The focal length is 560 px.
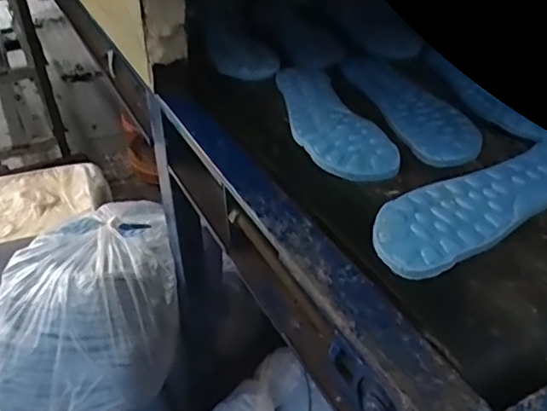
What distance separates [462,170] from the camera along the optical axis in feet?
1.769

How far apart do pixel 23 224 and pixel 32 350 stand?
34.0cm

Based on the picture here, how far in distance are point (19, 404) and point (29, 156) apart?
3.734 ft

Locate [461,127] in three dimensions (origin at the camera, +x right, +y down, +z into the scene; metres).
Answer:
(0.197, -0.082, 0.593)

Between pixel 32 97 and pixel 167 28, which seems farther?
pixel 32 97

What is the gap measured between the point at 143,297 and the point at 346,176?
437mm

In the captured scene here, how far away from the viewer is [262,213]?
0.477 meters

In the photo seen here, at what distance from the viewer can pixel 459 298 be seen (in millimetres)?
400

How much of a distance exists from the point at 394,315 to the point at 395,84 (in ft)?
1.247

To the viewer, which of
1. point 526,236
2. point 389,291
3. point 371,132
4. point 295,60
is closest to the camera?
point 389,291

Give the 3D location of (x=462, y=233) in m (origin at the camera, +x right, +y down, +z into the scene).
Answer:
(0.149, 0.022, 0.445)

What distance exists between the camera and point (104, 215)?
103.3 centimetres

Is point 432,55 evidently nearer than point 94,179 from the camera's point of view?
Yes

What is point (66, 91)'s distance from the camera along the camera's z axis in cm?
245.0

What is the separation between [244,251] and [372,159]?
0.155m

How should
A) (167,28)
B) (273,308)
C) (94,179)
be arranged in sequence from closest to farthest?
(273,308), (167,28), (94,179)

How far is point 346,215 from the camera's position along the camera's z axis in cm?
47.9

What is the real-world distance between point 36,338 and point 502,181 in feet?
2.291

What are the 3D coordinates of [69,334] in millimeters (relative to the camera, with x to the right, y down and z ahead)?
(-300, 190, 829)

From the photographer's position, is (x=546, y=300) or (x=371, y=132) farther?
(x=371, y=132)

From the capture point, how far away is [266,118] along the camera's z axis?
24.87 inches

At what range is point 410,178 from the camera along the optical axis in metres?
0.525

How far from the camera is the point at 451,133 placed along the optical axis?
22.93 inches
